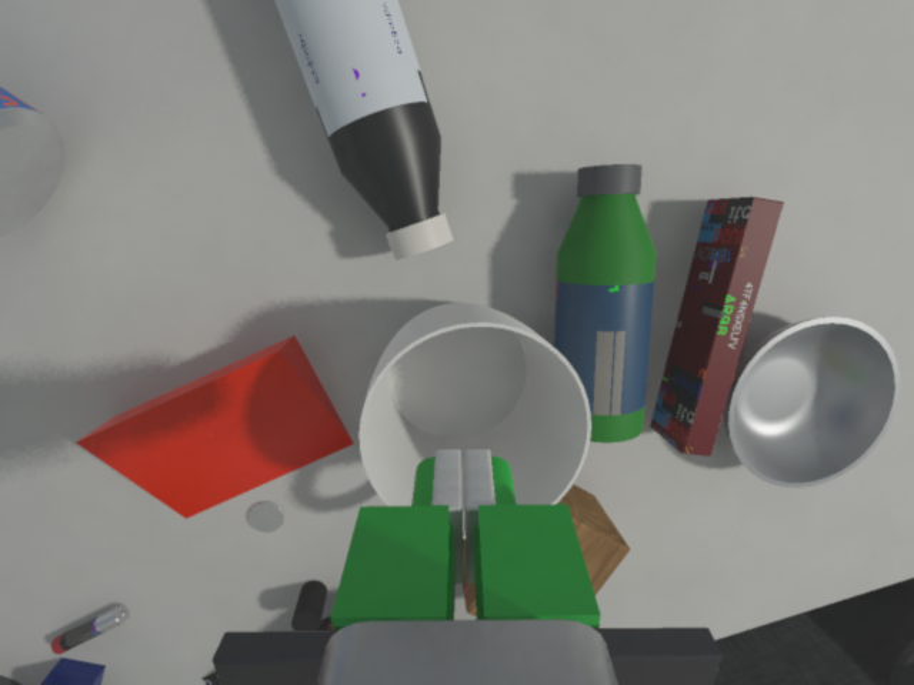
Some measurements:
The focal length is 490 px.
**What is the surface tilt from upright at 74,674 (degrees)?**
0

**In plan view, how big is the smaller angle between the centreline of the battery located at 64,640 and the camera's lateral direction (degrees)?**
26

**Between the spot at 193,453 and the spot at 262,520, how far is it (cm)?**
6

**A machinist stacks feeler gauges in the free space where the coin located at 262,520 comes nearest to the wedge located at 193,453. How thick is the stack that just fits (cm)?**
1

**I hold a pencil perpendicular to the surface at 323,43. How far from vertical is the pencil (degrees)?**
27

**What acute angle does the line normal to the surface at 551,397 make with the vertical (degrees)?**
86

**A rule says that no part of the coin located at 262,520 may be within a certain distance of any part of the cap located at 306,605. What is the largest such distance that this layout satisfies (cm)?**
4

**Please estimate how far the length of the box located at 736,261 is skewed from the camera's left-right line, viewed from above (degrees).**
82

